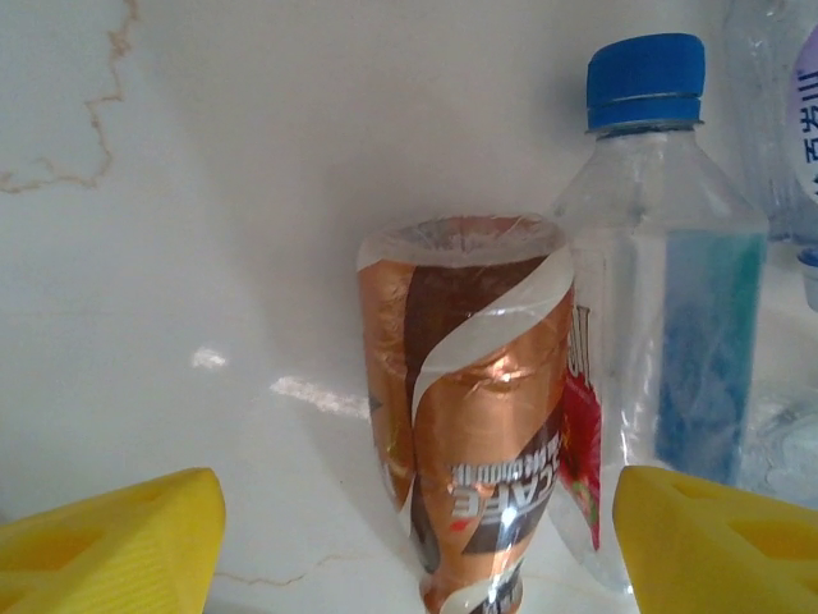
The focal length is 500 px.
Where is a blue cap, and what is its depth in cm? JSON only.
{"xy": [646, 79], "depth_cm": 13.2}
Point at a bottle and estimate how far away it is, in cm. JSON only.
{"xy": [669, 243], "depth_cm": 13.2}
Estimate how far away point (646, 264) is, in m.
0.132
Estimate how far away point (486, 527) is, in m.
0.139
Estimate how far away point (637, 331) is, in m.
0.136
